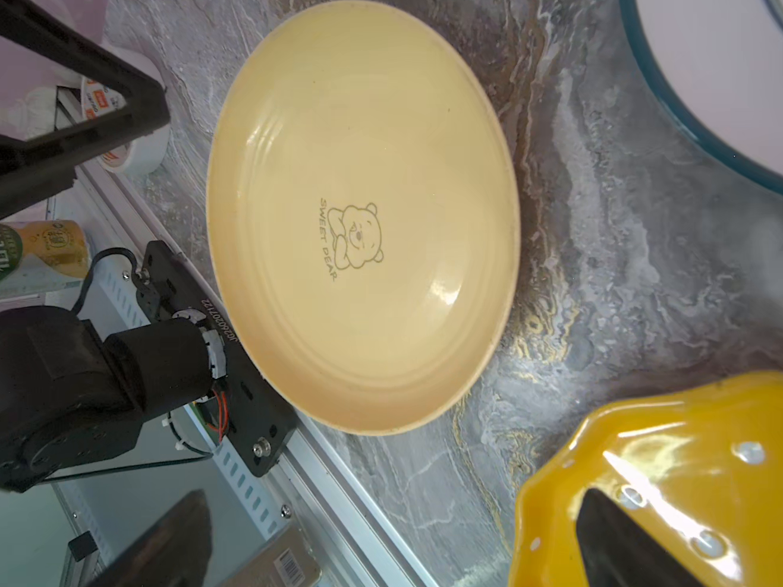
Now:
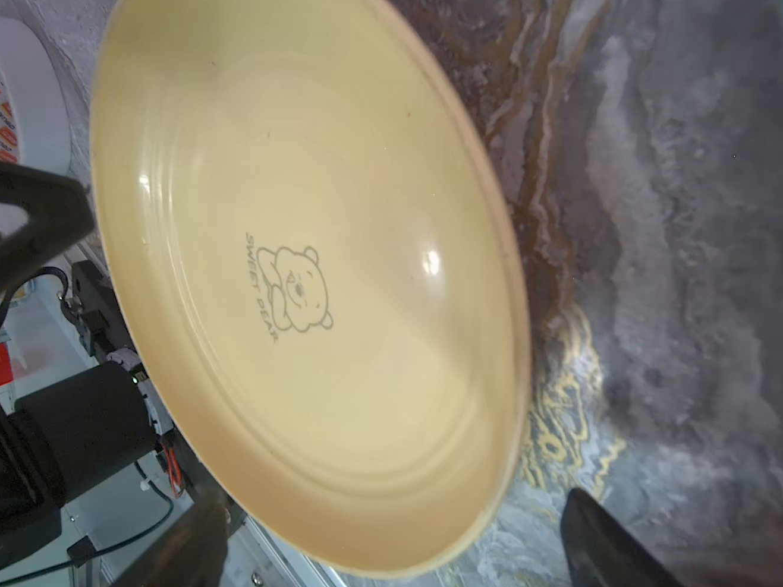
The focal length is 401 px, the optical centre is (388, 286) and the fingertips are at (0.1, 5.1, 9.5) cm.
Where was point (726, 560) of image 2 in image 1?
[640, 379]
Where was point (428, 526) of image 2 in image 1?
[447, 386]
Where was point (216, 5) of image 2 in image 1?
[330, 45]
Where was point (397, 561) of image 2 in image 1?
[425, 413]
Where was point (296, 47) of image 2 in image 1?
[378, 71]
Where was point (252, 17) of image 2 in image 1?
[352, 52]
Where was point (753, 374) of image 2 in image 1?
[644, 250]
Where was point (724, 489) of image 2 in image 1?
[635, 329]
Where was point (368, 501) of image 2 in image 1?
[400, 391]
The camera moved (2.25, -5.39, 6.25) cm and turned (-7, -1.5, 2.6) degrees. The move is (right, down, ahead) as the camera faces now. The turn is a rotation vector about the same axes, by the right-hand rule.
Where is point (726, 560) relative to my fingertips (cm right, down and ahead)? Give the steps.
Same point in image 1: (640, 379)
Lens distortion: small
Corrected for the turn = (640, 379) rotated by (7, 1.5, -2.6) degrees = (653, 318)
Parallax in y = 318 - 560 = -242 px
Pixels from centre = 318 - 286 = 32 px
Depth = (focal length × move down - pixels from centre × move ahead) / parallax = (401 × (-5.39) - 32 × 6.25) / (-242) = (-2161.39 - 200) / (-242) = -2361.39 / (-242) = 9.8 cm
Right of the camera ≈ 8.2 cm
Down from the camera ≈ 6.2 cm
From the fingertips = (right, down, depth) - fingertips = (8.2, 6.2, 9.8) - (0.1, 5.1, 9.5) = (8.1, 1.1, 0.3) cm
Between the fingers? no
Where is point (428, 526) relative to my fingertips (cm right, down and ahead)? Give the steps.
Same point in image 1: (447, 386)
Lens distortion: small
Corrected for the turn = (447, 386) rotated by (7, 1.5, -2.6) degrees = (460, 333)
Parallax in y = 333 - 526 = -193 px
Pixels from centre = 333 - 286 = 47 px
Depth = (focal length × move down - pixels from centre × move ahead) / parallax = (401 × (-5.39) - 47 × 6.25) / (-193) = (-2161.39 - 293.75) / (-193) = -2455.14 / (-193) = 12.7 cm
Right of the camera ≈ 1.3 cm
Down from the camera ≈ 7.1 cm
From the fingertips = (right, down, depth) - fingertips = (1.3, 7.1, 12.7) - (0.1, 5.1, 9.5) = (1.2, 2.0, 3.2) cm
Between the fingers? no
